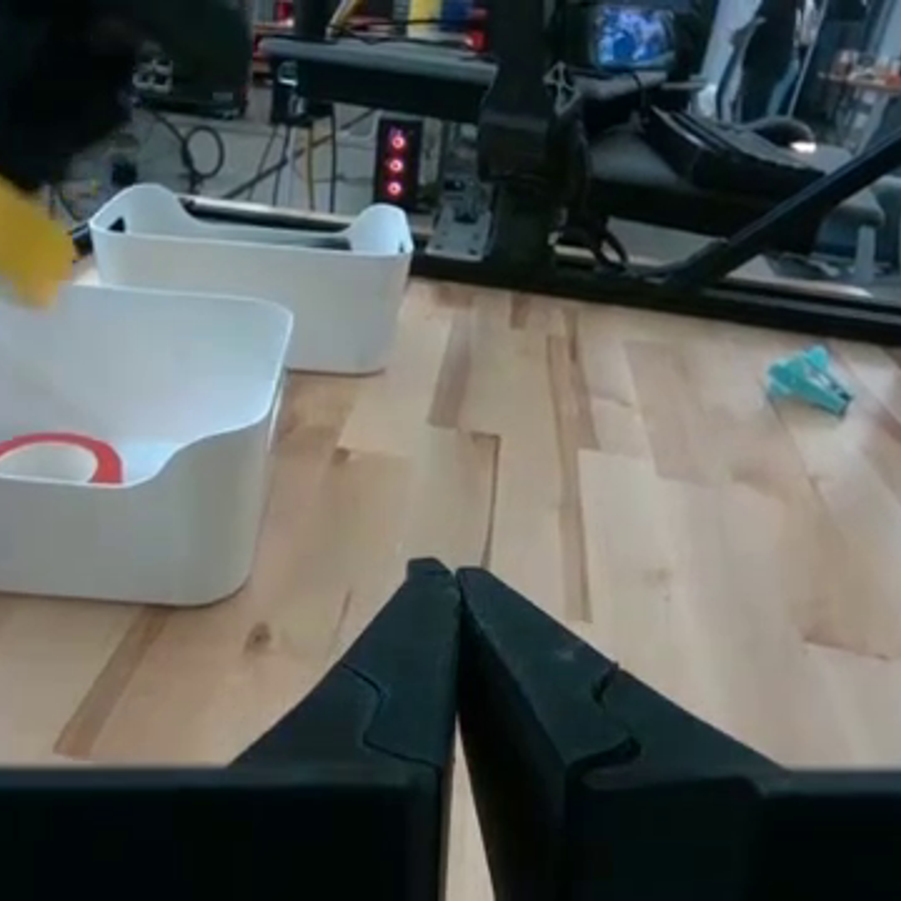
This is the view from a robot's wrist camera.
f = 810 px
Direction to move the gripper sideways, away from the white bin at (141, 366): right.
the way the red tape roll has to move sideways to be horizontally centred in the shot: right.
